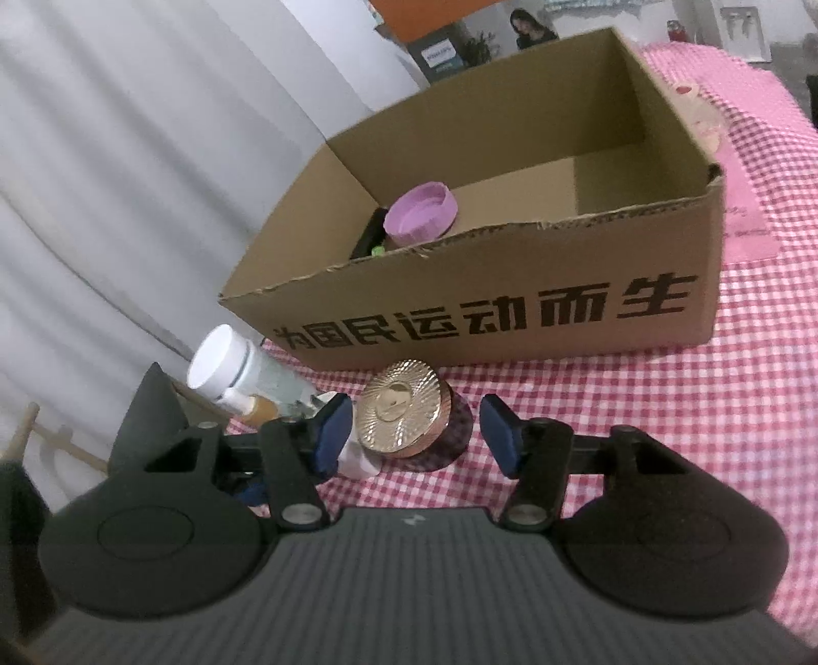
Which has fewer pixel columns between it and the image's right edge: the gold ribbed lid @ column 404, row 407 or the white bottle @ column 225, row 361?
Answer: The gold ribbed lid.
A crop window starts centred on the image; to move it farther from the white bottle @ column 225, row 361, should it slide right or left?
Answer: Right.
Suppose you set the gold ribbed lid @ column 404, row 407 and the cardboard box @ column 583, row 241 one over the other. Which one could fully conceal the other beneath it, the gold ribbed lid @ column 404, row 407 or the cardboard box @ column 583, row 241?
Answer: The cardboard box.
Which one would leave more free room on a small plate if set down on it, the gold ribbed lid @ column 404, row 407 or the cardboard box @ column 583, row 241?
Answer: The gold ribbed lid.
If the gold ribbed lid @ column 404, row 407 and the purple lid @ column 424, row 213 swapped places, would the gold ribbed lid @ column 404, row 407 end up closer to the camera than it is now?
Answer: No.
